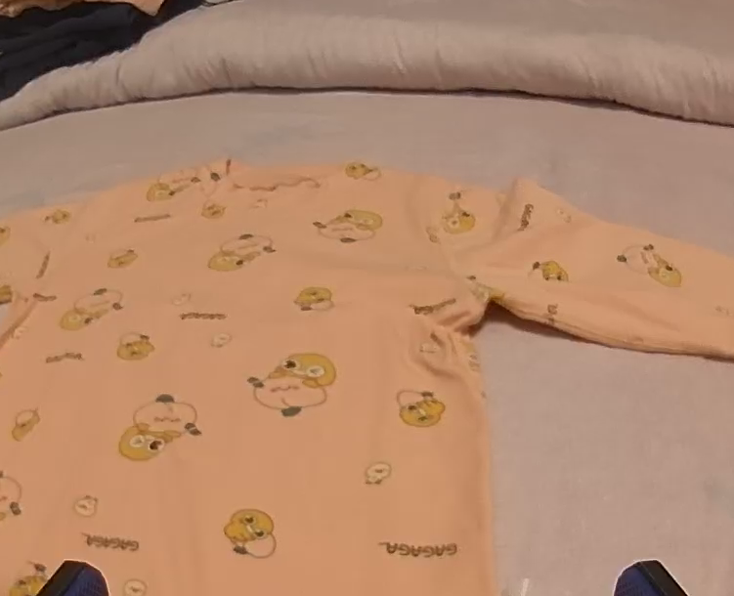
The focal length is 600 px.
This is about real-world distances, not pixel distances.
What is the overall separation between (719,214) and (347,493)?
0.38m

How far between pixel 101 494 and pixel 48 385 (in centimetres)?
10.3

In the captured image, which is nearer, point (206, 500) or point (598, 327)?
point (206, 500)

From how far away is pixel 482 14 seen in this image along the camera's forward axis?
2.175 ft

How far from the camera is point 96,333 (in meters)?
0.37

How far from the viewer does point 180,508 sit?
10.30 inches

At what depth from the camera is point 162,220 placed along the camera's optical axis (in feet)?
1.52

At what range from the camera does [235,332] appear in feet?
1.15

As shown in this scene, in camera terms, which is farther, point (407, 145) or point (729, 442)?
point (407, 145)

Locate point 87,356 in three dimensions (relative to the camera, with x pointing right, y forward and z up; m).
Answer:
(-0.177, 0.352, -0.032)

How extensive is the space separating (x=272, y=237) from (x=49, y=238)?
0.707ft

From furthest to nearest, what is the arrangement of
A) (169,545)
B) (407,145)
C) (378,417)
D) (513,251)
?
1. (407,145)
2. (513,251)
3. (378,417)
4. (169,545)

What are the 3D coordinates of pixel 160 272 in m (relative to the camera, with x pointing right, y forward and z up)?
(-0.145, 0.411, 0.021)

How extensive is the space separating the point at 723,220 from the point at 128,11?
0.68m

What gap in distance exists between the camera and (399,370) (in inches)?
12.60

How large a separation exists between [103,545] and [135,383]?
0.11 metres

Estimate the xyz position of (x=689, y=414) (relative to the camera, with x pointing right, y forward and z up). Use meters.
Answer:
(0.173, 0.286, -0.057)

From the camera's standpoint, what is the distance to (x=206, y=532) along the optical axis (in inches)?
9.89

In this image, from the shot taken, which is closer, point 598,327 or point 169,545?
point 169,545

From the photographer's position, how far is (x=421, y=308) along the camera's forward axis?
0.34 m

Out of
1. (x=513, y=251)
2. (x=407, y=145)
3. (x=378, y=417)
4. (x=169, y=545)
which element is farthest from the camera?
(x=407, y=145)

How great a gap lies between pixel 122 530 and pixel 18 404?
0.13 meters

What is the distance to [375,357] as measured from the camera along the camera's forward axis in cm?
32.8
